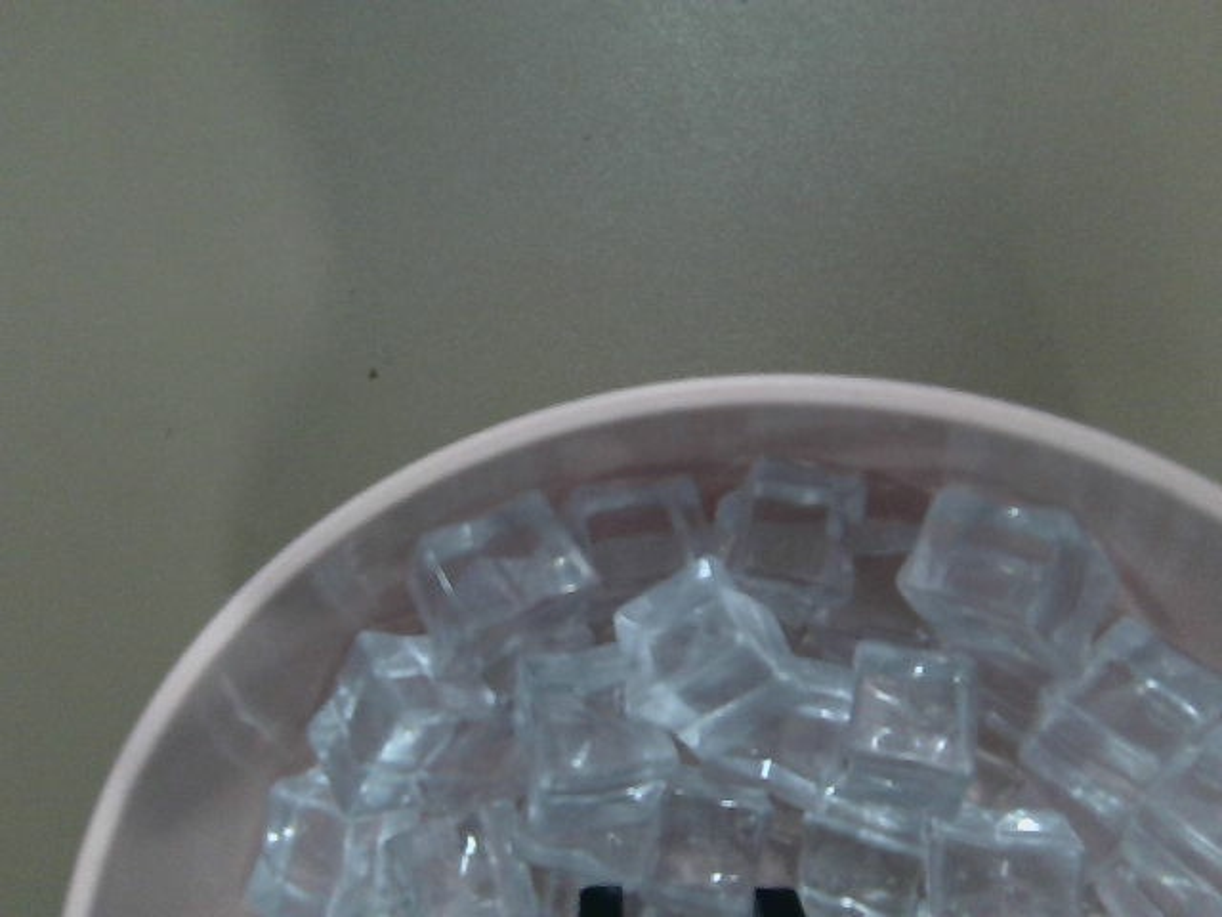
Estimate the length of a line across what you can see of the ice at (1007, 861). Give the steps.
Actual span ≈ 2.5 cm
Opposite edges: (927, 861), (1081, 861)
Span in the image = 1081 − 927 = 154 px
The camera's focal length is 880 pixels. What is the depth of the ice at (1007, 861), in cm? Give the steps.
Distance from the camera = focal length × actual span / span in the image = 880 × 2.5 / 154 = 14.3 cm
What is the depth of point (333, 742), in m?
0.153
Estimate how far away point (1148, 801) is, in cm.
14.0
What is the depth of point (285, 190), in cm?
21.2
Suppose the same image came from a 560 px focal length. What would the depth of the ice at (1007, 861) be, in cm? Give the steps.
Distance from the camera = focal length × actual span / span in the image = 560 × 2.5 / 154 = 9.1 cm
